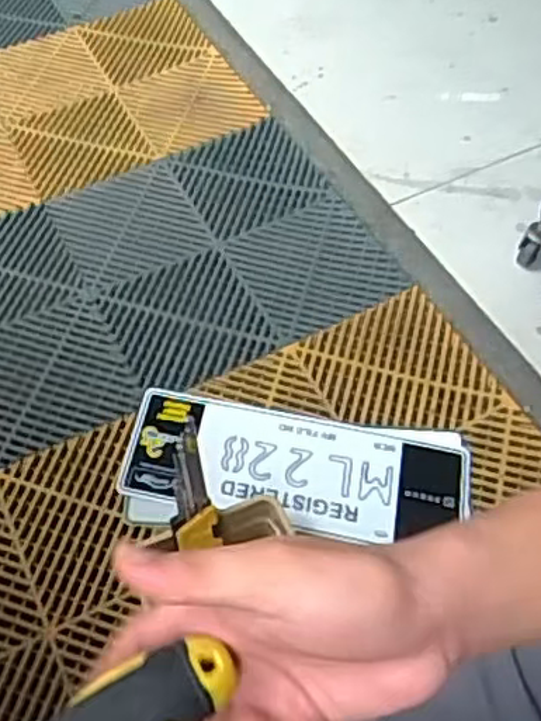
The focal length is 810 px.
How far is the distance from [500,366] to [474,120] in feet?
1.399

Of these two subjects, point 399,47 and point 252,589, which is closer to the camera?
point 252,589

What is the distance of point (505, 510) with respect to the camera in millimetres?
373

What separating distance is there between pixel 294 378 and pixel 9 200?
0.506 metres

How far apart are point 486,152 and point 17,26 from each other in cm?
83.4

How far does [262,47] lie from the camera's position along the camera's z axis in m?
1.298

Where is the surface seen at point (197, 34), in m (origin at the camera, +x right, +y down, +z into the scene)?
(-0.124, -0.557, 1.329)

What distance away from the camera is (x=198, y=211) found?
1150mm

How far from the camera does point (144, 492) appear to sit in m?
0.914

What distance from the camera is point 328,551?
0.319 m

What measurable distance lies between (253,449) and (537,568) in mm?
610

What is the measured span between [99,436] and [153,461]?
73mm

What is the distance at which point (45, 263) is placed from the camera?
3.537ft

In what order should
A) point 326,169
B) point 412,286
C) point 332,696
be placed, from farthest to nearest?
point 326,169
point 412,286
point 332,696

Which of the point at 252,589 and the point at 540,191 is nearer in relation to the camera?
the point at 252,589

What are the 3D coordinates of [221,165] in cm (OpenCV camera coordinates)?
(-7.4, -29.5, 119.3)

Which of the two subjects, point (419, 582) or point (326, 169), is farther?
point (326, 169)

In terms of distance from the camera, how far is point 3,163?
1.186m

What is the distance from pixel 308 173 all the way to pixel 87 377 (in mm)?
452

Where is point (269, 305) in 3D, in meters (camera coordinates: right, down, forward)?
(-0.003, -0.073, 1.055)

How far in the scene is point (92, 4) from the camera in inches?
55.50

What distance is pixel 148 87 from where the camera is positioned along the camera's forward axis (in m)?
1.283

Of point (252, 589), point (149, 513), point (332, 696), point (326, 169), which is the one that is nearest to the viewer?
point (252, 589)
